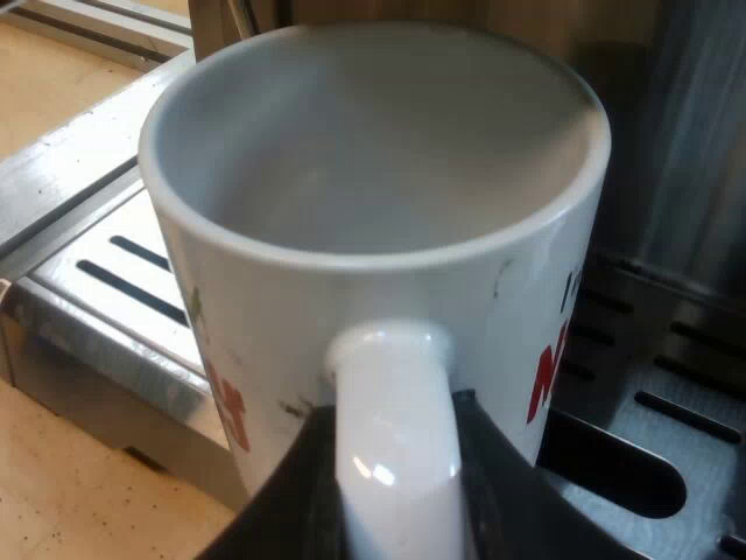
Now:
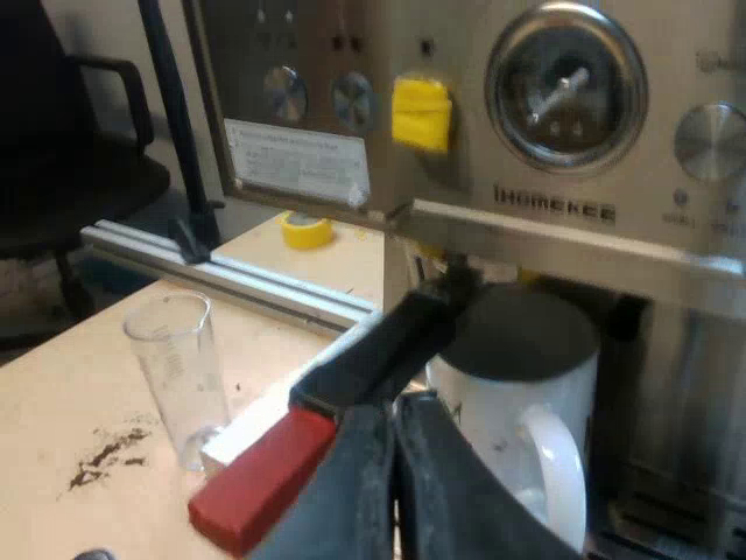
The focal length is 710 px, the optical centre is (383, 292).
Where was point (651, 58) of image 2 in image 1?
out of view
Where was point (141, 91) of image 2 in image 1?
out of view
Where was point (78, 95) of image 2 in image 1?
out of view
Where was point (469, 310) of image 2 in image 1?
out of view
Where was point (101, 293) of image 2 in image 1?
out of view
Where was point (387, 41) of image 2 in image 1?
out of view
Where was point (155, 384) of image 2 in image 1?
out of view
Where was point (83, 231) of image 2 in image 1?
out of view
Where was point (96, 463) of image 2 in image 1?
out of view
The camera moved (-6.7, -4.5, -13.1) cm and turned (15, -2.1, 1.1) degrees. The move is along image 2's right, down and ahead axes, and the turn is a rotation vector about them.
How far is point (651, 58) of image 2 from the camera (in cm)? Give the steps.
Same point in image 1: out of view, so can't triangulate
Depth ≈ 18.5 cm
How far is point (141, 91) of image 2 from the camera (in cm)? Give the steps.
Same point in image 1: out of view, so can't triangulate
Depth ≈ 153.1 cm
